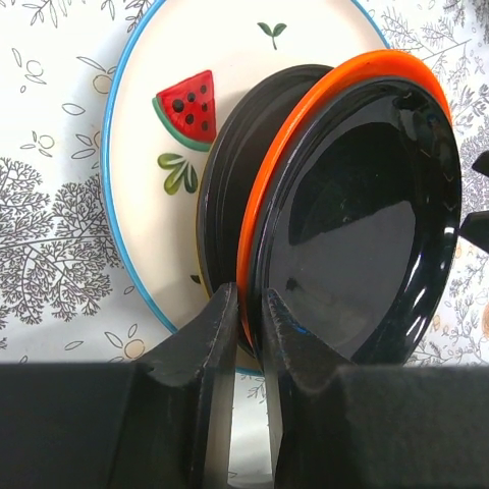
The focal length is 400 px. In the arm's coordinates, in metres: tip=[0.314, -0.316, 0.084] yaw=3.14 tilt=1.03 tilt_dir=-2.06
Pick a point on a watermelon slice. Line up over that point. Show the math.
Watermelon slice: at (184, 107)
Spot straight below the gripper: (249, 296)
Gap right in the image: about -0.007 m
Gap up in the image: about 0.078 m
Image right, in the arm's axes = (cos(yaw), sin(yaw)) = (cos(3.14), sin(3.14)) = (-1.000, 0.002)
Image up, in the arm's axes = (-sin(yaw), cos(yaw)) = (-0.002, -1.000)
Move = gap right * image right + gap up * image up = -0.007 * (-1.000, 0.002) + 0.078 * (-0.002, -1.000) = (0.007, -0.078) m
Target = tip + move = (0.314, -0.316) + (0.007, -0.078) = (0.321, -0.394) m
Distance to move = sqrt(0.007^2 + (-0.078)^2) = 0.078 m
Lined up to begin with (within 0.02 m)? 0.078 >= 0.02, so no
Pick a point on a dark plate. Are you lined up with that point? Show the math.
Dark plate: at (359, 219)
Spot straight below the gripper: (249, 296)
Gap right in the image: about 0.074 m
Gap up in the image: about 0.031 m
Image right, in the arm's axes = (cos(yaw), sin(yaw)) = (cos(3.14), sin(3.14)) = (-1.000, 0.002)
Image up, in the arm's axes = (-sin(yaw), cos(yaw)) = (-0.002, -1.000)
Move = gap right * image right + gap up * image up = 0.074 * (-1.000, 0.002) + 0.031 * (-0.002, -1.000) = (-0.074, -0.031) m
Target = tip + move = (0.314, -0.316) + (-0.074, -0.031) = (0.240, -0.347) m
Distance to move = sqrt((-0.074)^2 + (-0.031)^2) = 0.080 m
Lined up (within 0.02 m)? 0.080 >= 0.02, so no
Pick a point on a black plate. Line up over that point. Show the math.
Black plate: at (246, 137)
Spot straight below the gripper: (249, 296)
Gap right in the image: about 0.001 m
Gap up in the image: about 0.060 m
Image right, in the arm's axes = (cos(yaw), sin(yaw)) = (cos(3.14), sin(3.14)) = (-1.000, 0.002)
Image up, in the arm's axes = (-sin(yaw), cos(yaw)) = (-0.002, -1.000)
Move = gap right * image right + gap up * image up = 0.001 * (-1.000, 0.002) + 0.060 * (-0.002, -1.000) = (-0.001, -0.060) m
Target = tip + move = (0.314, -0.316) + (-0.001, -0.060) = (0.313, -0.376) m
Distance to move = sqrt((-0.001)^2 + (-0.060)^2) = 0.060 m
Lined up to begin with (within 0.02 m)? 0.060 >= 0.02, so no
